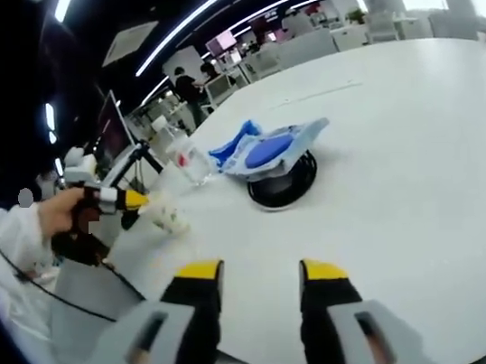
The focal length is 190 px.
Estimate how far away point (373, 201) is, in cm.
18.3
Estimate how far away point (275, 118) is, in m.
0.48
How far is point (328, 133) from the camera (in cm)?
32.0
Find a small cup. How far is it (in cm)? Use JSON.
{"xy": [162, 211], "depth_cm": 28.6}
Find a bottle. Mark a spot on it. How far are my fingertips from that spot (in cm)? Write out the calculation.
Where the fingertips would meet: pixel (275, 255), depth ≈ 12.8 cm
Bottle: pixel (188, 157), depth ≈ 37.0 cm
Ahead = object depth − fingertip depth = 37.0 − 12.8 = 24.2 cm
Right of the fingertips ≈ -15.8 cm
Down from the fingertips ≈ -9.7 cm
Straight-line distance = √(ahead² + right² + down²) = √(24.2² + (-15.8)² + (-9.7)²) = 30.5 cm
